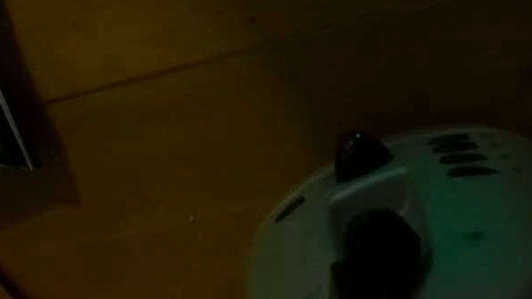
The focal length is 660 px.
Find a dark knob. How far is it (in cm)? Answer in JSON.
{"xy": [363, 155], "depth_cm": 25.9}
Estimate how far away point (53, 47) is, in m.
0.335
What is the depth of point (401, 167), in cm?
24.5
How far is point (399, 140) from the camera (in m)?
0.288
